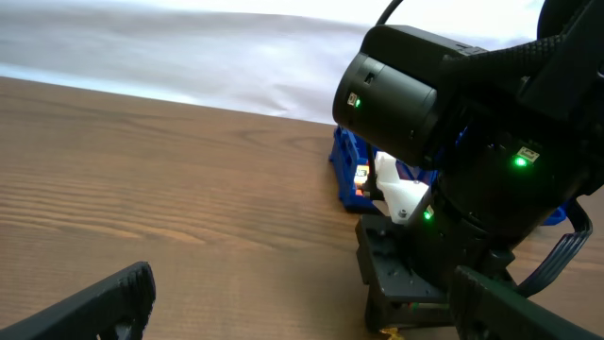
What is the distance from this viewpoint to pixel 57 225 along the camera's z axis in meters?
0.297

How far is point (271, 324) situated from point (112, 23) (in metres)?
0.535

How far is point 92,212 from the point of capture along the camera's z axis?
319 millimetres

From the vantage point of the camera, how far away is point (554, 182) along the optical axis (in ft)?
0.430

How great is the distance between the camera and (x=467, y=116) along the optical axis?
150mm

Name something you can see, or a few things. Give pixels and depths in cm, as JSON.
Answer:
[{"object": "tray", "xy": [344, 175], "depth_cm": 40.3}, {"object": "white backdrop", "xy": [189, 47], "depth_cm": 53.1}]

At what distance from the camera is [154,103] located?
0.563 metres

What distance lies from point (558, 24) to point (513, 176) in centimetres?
6.2

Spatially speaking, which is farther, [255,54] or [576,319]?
[255,54]

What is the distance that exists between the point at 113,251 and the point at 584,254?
573mm

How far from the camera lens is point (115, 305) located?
8.2 cm

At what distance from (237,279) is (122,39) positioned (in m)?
0.471

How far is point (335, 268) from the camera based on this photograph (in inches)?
12.32

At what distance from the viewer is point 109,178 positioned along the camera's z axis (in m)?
0.367

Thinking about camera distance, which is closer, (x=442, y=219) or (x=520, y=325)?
(x=520, y=325)

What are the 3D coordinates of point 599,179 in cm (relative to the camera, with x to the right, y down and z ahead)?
(12.9, 0.4, 12.8)

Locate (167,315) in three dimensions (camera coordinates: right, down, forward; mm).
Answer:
(-102, 116, 243)

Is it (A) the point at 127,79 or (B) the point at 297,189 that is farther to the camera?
(A) the point at 127,79
